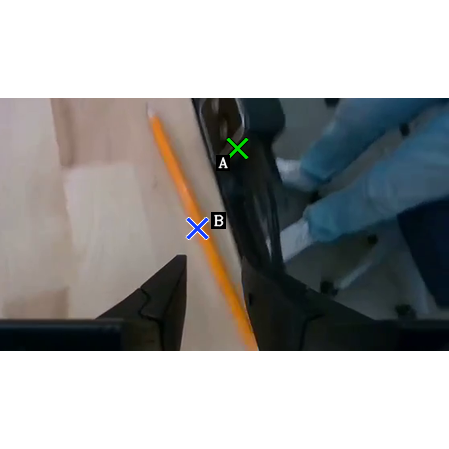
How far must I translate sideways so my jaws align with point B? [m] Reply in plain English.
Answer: Roughly 0.009 m to the left for point B.
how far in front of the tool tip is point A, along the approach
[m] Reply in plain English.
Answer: That'd be 0.054 m.
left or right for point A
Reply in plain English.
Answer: Right!
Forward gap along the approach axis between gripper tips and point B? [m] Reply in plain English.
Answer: 0.057 m in the pointing direction.
